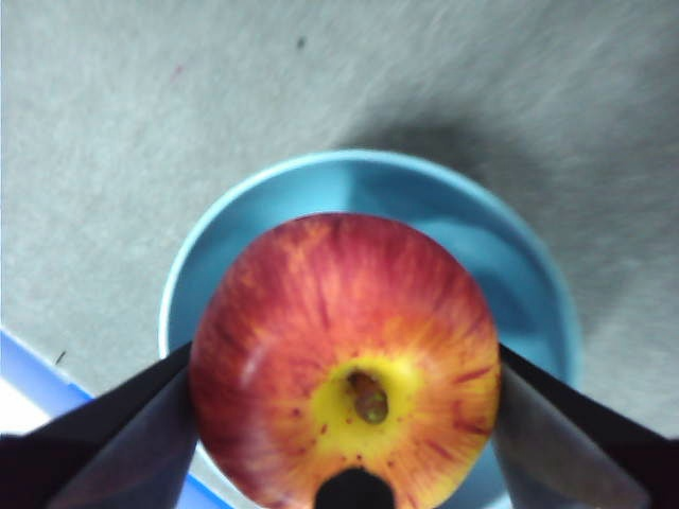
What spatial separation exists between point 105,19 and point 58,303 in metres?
0.123

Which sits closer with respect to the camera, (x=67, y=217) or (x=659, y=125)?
(x=659, y=125)

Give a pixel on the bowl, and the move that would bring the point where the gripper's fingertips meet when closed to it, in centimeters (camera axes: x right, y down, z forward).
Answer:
(499, 265), offset (5.1, -2.2, 2.7)

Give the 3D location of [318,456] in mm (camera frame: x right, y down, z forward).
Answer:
(-5, 38, 88)

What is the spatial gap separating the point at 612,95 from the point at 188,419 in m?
0.167

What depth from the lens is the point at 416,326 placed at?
89 mm

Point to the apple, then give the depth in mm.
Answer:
(345, 366), 88 mm

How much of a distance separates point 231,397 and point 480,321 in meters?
0.051

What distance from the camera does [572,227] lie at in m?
0.176

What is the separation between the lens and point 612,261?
17.6cm

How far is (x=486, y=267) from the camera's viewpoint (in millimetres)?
164

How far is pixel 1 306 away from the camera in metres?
0.223

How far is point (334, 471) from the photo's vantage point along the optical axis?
0.292 ft

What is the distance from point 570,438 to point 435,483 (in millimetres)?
26

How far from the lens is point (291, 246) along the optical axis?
3.69 inches

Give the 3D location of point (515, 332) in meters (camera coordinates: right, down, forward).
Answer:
(0.056, 0.027, 0.161)

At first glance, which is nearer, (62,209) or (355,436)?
(355,436)

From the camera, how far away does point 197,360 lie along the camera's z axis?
0.319ft

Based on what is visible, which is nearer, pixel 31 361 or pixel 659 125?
pixel 659 125
